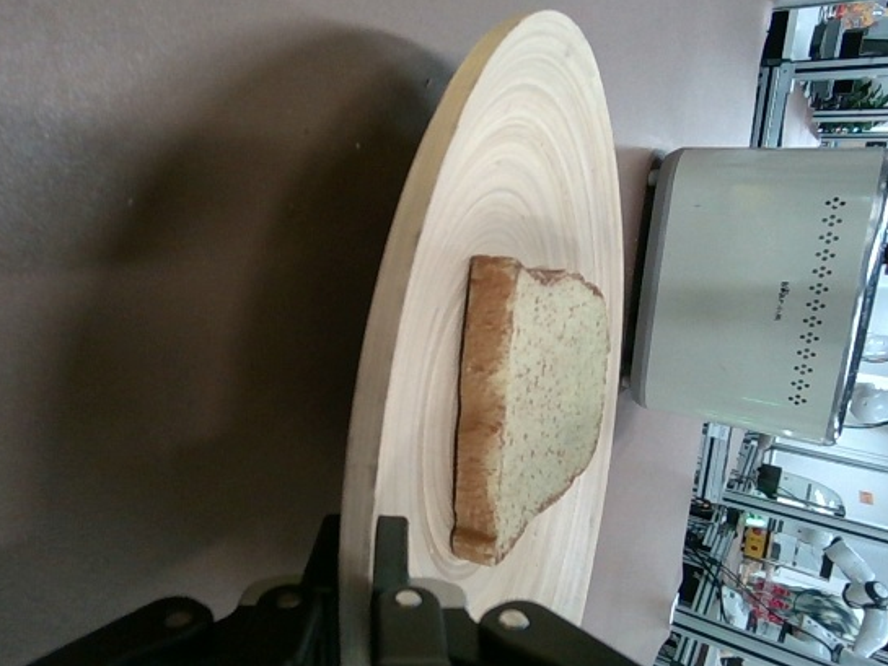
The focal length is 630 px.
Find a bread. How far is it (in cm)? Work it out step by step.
Pixel: (536, 341)
Opposite edges: (521, 534), (541, 269)
Size in the image = √((541 − 521)² + (534 − 269)²) = 266 px
Real size ≈ 10.6 cm
Depth = focal length × real size ÷ size in the image = 630 × 10.6 ÷ 266 = 25.1 cm
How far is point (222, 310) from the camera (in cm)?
18.1
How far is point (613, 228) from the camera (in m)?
0.338
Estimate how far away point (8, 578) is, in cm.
14.2
